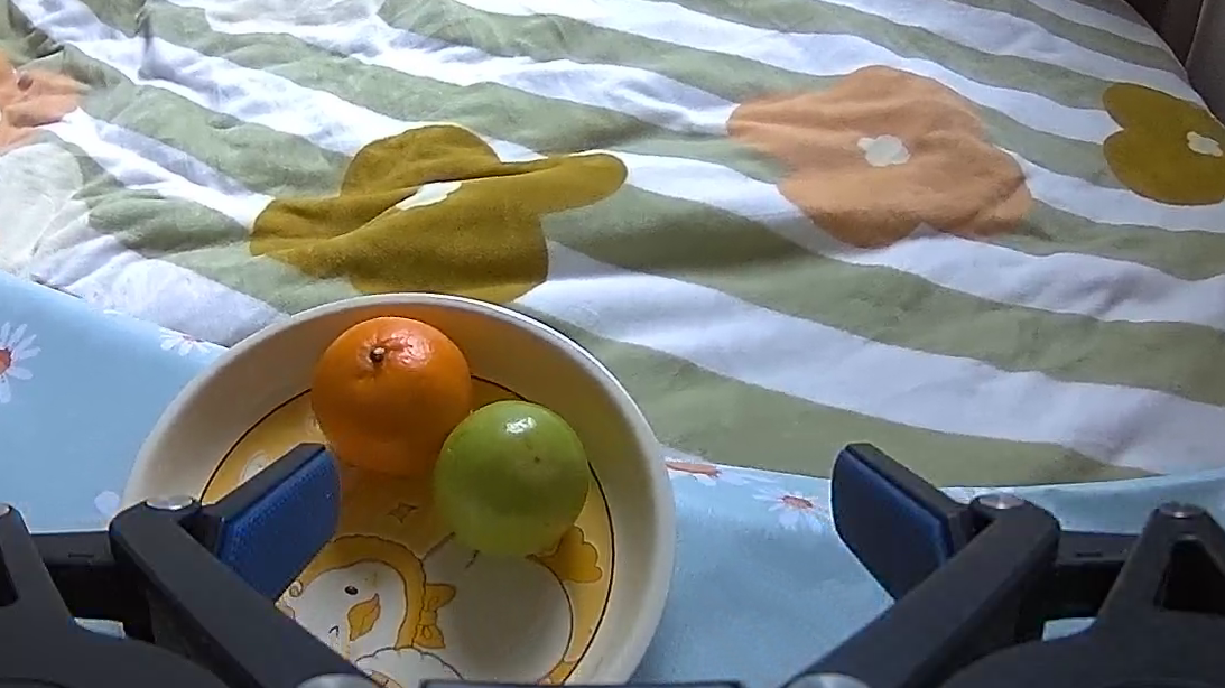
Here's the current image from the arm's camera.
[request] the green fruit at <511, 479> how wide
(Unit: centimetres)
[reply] Roughly 5.1 cm.
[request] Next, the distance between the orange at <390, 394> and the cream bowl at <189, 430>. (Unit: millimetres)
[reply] Looks like 90 mm.
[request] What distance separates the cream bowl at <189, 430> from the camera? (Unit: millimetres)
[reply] It's about 298 mm away.
